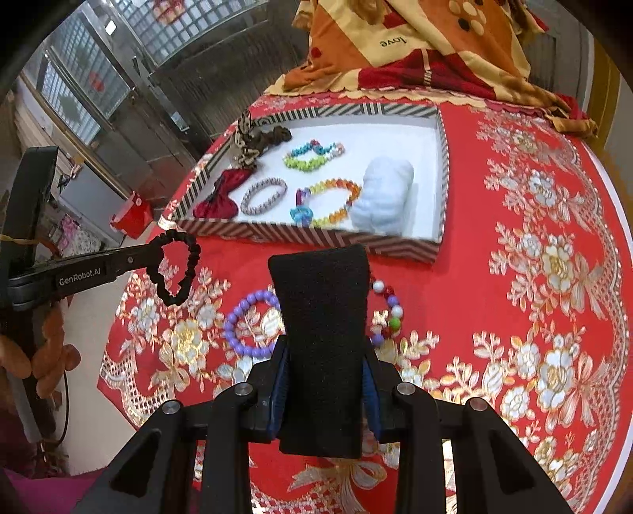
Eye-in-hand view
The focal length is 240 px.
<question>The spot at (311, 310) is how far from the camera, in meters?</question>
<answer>That's 0.108 m.</answer>
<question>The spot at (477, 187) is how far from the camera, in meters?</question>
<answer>That's 0.214 m.</answer>
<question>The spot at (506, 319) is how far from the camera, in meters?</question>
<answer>That's 0.156 m.</answer>
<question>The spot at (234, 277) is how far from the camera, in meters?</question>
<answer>That's 0.251 m.</answer>
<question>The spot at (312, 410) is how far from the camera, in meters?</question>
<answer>That's 0.101 m.</answer>
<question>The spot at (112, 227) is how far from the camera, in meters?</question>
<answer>That's 1.800 m.</answer>
